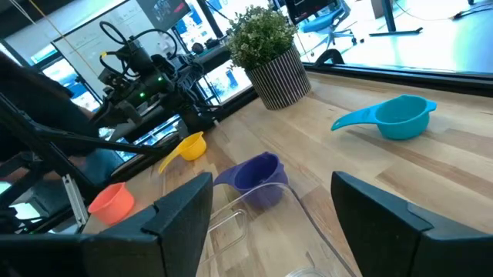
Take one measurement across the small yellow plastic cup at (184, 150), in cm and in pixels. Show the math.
Actual span ~ 11.7 cm
Edges: (162, 162), (205, 141)
Span in pixels = sqrt((205 - 162)**2 + (162 - 141)**2) = 48 px
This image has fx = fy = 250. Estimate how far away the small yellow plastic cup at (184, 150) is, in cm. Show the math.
Distance from the camera = focal length * actual span / span in pixels = 250 * 11.7 / 48 = 60.9 cm
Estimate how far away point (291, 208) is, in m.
0.332
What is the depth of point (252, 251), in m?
0.305
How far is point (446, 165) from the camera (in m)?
0.270
